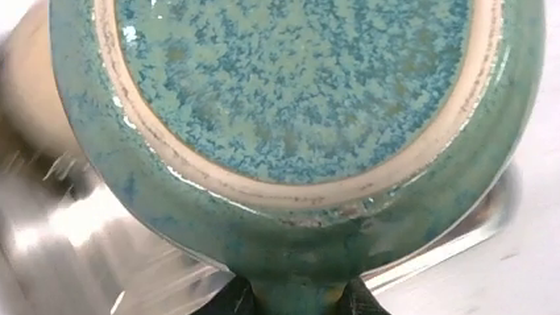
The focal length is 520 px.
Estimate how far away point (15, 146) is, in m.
0.300
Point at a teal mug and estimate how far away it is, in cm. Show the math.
Pixel: (297, 73)
Endpoints: (82, 148), (513, 148)
Span in pixels = 513 - 82 = 431 px
Real span ≈ 8.6 cm
Depth = focal length · real span / span in pixels = 520 · 8.6 / 431 = 10.4 cm
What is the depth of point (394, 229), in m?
0.102
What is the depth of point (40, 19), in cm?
26.3
